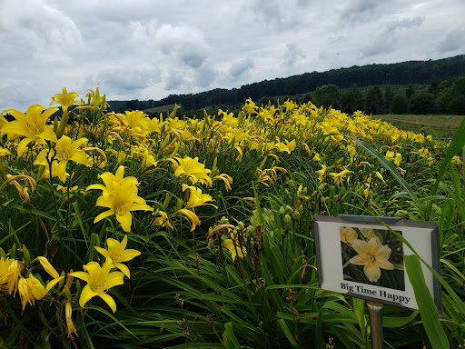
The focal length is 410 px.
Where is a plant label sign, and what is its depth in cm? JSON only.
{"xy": [375, 257], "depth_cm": 61.0}
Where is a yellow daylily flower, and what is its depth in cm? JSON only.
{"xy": [119, 197], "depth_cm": 76.5}
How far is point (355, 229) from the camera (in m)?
0.626
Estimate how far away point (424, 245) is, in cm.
57.4
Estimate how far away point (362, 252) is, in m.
0.616
